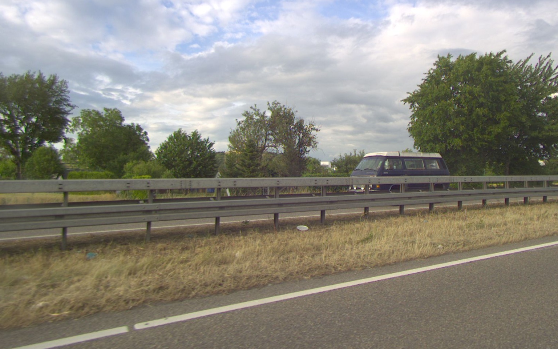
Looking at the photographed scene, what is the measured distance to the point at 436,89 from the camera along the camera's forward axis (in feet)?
89.7

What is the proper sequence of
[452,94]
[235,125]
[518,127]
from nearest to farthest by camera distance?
[452,94] → [518,127] → [235,125]

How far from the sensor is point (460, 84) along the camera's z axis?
27.2 m

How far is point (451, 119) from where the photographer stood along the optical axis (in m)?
29.5

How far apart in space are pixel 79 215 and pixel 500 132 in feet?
100

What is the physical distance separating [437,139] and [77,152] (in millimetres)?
56962

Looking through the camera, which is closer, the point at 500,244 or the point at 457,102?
the point at 500,244

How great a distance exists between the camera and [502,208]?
10.3 metres

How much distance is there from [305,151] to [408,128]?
48.9 feet

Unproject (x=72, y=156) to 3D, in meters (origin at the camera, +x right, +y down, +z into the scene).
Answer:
(-35.25, -3.04, 64.48)

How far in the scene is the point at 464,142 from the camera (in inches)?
1239

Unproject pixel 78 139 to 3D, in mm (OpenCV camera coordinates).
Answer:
(-31252, -5402, 58707)

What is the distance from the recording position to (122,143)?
6508cm

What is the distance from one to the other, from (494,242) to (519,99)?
25840 mm

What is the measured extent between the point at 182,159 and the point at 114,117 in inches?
1095

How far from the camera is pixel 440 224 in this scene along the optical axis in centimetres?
794

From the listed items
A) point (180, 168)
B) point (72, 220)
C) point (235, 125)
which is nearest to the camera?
point (72, 220)

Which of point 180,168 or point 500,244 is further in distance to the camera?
point 180,168

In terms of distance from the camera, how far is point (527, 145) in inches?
1295

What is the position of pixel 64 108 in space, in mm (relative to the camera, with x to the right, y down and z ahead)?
(-28558, -8505, 50327)

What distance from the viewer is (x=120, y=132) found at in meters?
60.8

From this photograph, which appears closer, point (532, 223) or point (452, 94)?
point (532, 223)

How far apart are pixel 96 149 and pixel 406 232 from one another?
63445 mm
